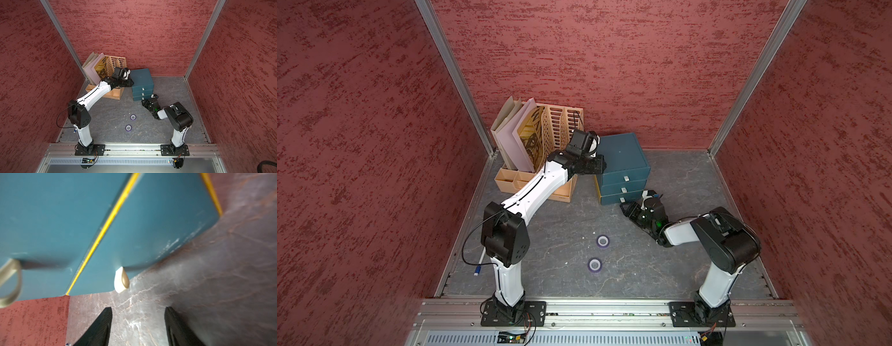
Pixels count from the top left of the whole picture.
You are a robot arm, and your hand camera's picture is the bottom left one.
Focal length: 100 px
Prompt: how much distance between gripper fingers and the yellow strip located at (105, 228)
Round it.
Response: 3 in

